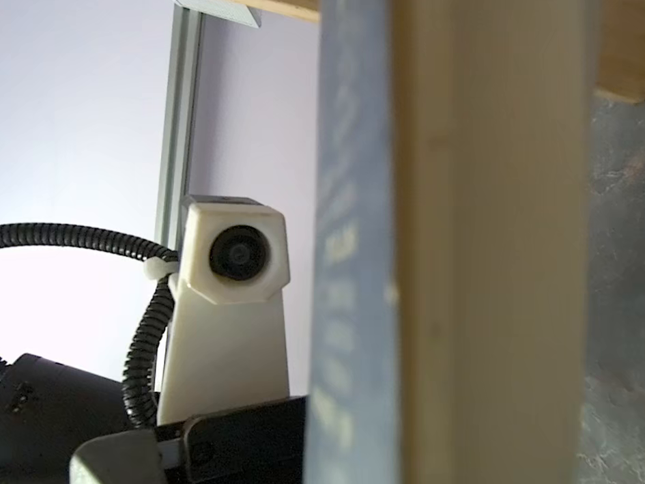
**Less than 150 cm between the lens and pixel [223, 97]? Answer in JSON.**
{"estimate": true}

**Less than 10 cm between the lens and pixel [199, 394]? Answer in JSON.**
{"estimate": false}

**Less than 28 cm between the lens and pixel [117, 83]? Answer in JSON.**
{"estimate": false}

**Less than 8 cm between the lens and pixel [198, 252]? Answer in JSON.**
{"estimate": false}

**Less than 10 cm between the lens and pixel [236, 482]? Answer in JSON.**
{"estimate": false}

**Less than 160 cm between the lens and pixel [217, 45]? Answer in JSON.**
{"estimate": true}

